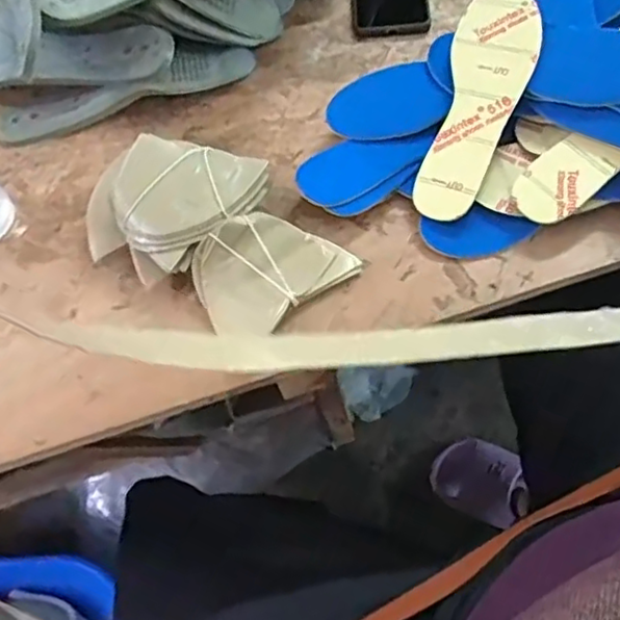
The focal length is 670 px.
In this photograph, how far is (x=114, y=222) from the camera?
54.5 centimetres

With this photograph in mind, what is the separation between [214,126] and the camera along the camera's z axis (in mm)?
627

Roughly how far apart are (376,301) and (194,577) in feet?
0.99

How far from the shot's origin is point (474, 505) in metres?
1.10

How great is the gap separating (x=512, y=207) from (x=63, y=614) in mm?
880

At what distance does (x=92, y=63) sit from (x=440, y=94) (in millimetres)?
312

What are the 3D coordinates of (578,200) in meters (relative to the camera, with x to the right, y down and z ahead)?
(0.208, -0.085, 0.491)

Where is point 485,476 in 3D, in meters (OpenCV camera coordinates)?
(0.291, 0.271, 1.109)

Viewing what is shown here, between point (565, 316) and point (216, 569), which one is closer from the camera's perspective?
point (565, 316)

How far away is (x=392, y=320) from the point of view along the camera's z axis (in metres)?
0.50

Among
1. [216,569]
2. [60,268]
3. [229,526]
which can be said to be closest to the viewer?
[60,268]

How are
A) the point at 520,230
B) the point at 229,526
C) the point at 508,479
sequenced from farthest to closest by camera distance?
the point at 508,479 → the point at 229,526 → the point at 520,230

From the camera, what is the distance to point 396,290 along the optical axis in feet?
1.67

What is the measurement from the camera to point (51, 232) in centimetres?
58.5

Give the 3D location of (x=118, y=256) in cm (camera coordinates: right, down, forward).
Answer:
(-14.9, -4.5, 55.7)

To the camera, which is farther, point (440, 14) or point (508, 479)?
point (508, 479)

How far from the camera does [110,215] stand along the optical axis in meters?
0.54

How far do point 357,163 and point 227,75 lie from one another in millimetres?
185

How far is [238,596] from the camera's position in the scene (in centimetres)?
58.8

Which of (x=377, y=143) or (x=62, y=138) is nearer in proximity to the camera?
(x=377, y=143)

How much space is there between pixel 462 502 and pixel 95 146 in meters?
0.79

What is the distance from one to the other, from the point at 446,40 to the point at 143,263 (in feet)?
1.04

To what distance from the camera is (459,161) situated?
0.52 metres
